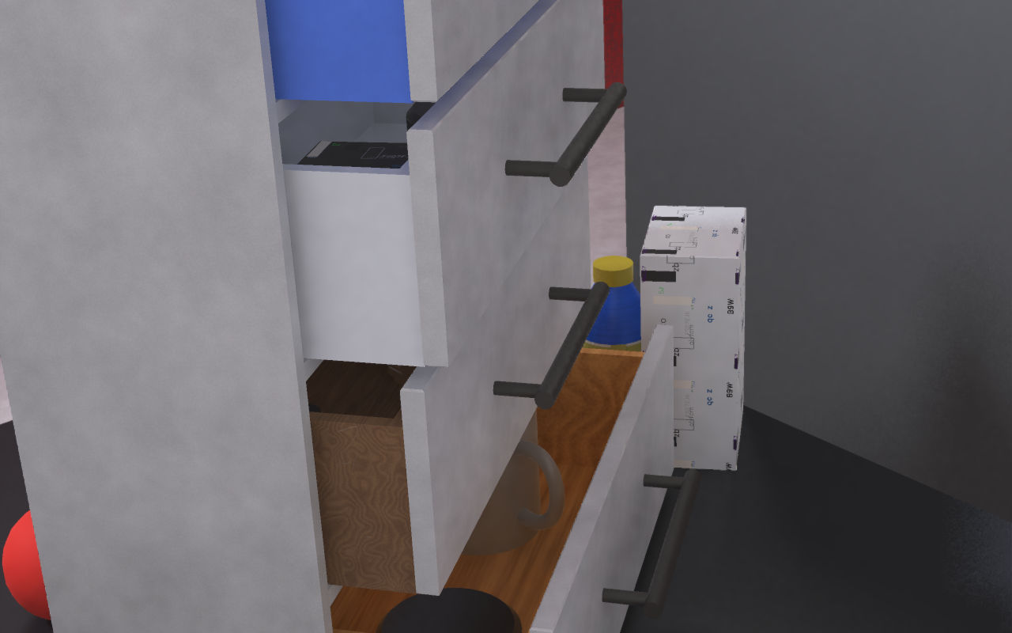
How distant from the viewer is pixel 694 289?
1117mm

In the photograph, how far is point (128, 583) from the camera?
825 millimetres

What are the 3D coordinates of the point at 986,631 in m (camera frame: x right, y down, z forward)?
(0.292, 0.192, 0.978)

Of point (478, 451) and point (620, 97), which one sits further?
point (620, 97)

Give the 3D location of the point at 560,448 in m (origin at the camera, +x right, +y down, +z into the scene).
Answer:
(0.040, 0.095, 1.161)

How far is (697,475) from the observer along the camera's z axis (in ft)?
3.359

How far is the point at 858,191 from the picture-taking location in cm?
144.8

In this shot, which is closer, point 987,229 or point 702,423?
point 702,423

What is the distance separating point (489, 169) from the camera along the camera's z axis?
0.788m

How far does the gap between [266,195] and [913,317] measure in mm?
871

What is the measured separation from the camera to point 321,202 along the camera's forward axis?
28.55 inches

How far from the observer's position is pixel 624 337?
3.900 ft

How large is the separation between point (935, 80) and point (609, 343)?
1.282 feet

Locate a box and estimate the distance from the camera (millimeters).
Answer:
(703, 323), 1127 millimeters

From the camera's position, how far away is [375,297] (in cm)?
73.8

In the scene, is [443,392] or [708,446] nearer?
[443,392]

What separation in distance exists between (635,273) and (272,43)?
1.056 meters

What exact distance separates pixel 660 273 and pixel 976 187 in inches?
14.79
